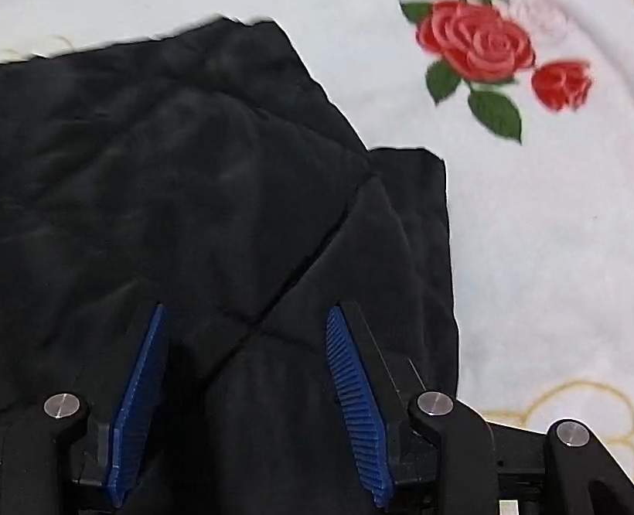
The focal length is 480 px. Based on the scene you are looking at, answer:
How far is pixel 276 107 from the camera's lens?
180 mm

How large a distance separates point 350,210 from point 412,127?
13.4 centimetres

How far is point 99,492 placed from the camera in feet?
0.200

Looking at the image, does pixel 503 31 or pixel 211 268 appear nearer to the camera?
pixel 211 268

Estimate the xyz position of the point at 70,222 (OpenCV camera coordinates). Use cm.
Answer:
(-7.9, -1.0, 13.9)

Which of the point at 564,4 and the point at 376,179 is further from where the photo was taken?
the point at 564,4

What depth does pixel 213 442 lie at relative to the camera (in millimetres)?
121

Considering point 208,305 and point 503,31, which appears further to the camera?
point 503,31

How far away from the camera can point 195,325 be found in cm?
13.4

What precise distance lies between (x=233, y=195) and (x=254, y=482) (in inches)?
3.53

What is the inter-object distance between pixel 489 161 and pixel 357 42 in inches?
5.08

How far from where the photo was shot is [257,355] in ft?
0.443

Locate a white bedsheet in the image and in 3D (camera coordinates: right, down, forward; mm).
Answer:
[596,218], at (158, -16, 235)

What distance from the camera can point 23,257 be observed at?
5.05 inches

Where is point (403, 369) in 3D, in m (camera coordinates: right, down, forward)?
(0.018, 0.022, 0.093)

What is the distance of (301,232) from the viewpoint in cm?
15.4

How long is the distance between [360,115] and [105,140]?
0.168 m

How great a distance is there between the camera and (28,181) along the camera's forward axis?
143mm
